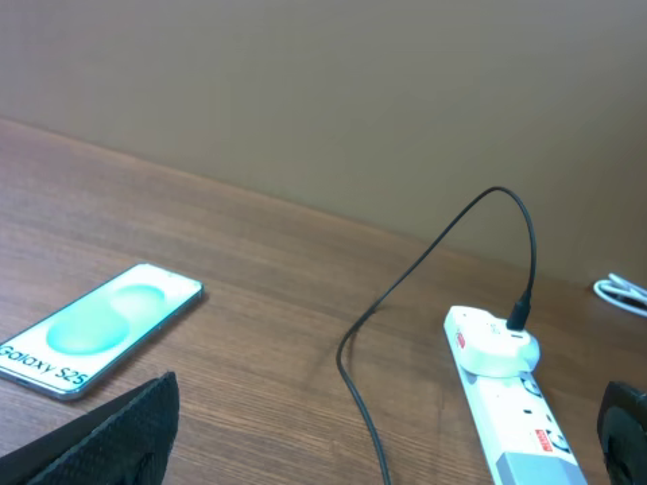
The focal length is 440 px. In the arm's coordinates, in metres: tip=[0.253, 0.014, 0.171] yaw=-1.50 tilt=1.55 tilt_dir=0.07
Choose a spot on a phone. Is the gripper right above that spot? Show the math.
Phone: pixel (65, 350)
Where the gripper would land: below the image
Error right in the image ≈ -0.180 m
Error up in the image ≈ 0.163 m
Image right, in the arm's axes = (cos(yaw), sin(yaw)) = (cos(-1.50), sin(-1.50)) = (0.071, -0.997)
Image up, in the arm's axes = (-sin(yaw), cos(yaw)) = (0.997, 0.071)
Move = error right * image right + error up * image up = -0.180 * (0.071, -0.997) + 0.163 * (0.997, 0.071) = (0.150, 0.191) m
New position = tip + move = (0.253, 0.014) + (0.150, 0.191) = (0.403, 0.205) m
Distance to move = sqrt(0.150^2 + 0.191^2) = 0.243 m
Lined up (within 0.02 m)? 0.243 >= 0.02, so no
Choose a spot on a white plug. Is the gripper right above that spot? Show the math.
White plug: pixel (496, 352)
Where the gripper would land: below the image
Error right in the image ≈ 0.130 m
Error up in the image ≈ 0.216 m
Image right, in the arm's axes = (cos(yaw), sin(yaw)) = (cos(-1.50), sin(-1.50)) = (0.071, -0.997)
Image up, in the arm's axes = (-sin(yaw), cos(yaw)) = (0.997, 0.071)
Move = error right * image right + error up * image up = 0.130 * (0.071, -0.997) + 0.216 * (0.997, 0.071) = (0.225, -0.114) m
New position = tip + move = (0.253, 0.014) + (0.225, -0.114) = (0.478, -0.100) m
Distance to move = sqrt(0.225^2 + (-0.114)^2) = 0.252 m
Lined up (within 0.02 m)? 0.252 >= 0.02, so no
